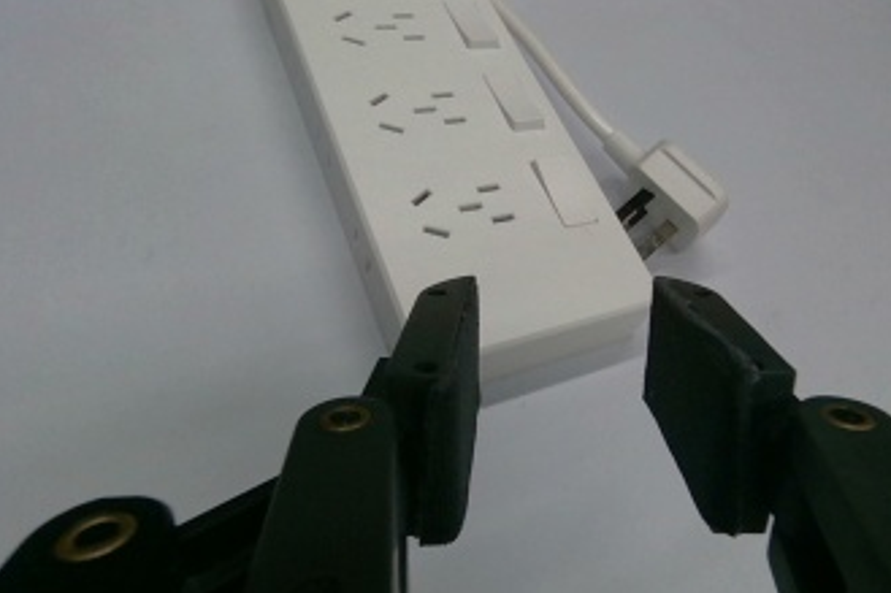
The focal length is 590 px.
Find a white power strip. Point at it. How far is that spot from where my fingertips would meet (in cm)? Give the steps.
Where the fingertips would meet: at (577, 332), depth: about 11.2 cm
White power strip: at (459, 180), depth: about 19.7 cm
Ahead = object depth - fingertip depth = 19.7 - 11.2 = 8.5 cm
Right of the fingertips: about -3.2 cm
Down from the fingertips: about -5.0 cm
Total distance = sqrt(ahead^2 + right^2 + down^2) = sqrt(8.5^2 + (-3.2)^2 + (-5.0)^2) = 10.4 cm
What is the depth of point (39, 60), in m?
0.202
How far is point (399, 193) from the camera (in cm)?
18.7
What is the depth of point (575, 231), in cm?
20.0
